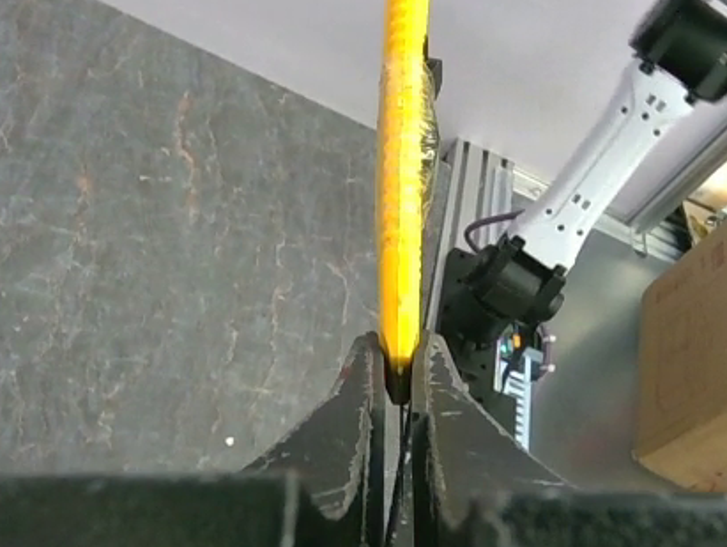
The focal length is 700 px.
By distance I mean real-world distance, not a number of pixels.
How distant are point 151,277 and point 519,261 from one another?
0.341 metres

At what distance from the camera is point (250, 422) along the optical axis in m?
0.607

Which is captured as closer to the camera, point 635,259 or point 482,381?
point 482,381

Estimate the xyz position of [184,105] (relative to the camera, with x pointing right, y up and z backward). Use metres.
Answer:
(-0.202, 0.191, -0.794)

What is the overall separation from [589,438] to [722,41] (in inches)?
16.48

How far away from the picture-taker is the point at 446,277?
0.781 m

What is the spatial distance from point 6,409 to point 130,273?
0.158 metres

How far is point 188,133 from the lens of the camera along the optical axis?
771mm

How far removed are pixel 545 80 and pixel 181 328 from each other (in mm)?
536

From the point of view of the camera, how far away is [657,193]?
934 mm

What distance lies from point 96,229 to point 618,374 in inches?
23.26

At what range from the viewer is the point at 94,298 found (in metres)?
0.619

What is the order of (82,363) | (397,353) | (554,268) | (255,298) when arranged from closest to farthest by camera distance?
(397,353) → (82,363) → (554,268) → (255,298)

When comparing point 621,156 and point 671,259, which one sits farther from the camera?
point 671,259

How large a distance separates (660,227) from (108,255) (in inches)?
30.44

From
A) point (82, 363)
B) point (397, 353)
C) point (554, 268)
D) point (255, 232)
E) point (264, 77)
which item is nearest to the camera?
point (397, 353)

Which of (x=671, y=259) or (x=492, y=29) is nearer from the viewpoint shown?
(x=492, y=29)

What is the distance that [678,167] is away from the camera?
2.935ft

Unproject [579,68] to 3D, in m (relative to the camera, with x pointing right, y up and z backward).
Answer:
(0.266, 0.253, -0.832)

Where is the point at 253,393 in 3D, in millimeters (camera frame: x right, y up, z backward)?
(-96, -106, -624)

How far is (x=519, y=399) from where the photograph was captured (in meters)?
0.730

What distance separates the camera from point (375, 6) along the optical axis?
32.24 inches

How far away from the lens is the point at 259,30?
2.850 ft
